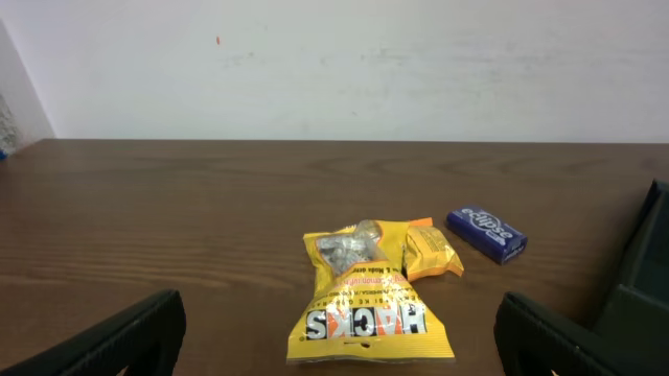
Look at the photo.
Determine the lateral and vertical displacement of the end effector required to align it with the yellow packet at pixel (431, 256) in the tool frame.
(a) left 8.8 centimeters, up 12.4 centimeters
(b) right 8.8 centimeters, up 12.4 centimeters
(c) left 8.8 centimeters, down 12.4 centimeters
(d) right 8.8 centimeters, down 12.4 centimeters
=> d
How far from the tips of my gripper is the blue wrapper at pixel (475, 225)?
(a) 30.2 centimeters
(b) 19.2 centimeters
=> a
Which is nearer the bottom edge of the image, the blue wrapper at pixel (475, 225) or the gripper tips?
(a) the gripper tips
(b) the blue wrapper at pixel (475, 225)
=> a
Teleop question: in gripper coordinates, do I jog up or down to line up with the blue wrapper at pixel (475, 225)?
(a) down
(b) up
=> a
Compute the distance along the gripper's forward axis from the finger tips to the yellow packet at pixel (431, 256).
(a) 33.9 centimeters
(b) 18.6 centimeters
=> b
